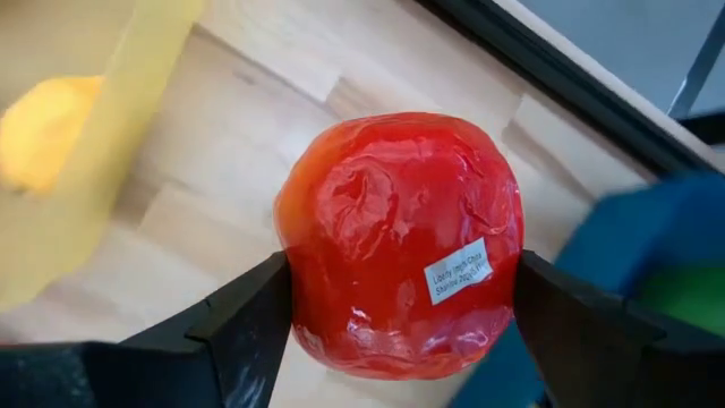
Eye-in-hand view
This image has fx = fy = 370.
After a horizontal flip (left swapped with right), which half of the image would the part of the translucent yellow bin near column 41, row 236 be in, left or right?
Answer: right
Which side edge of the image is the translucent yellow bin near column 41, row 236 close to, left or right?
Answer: left
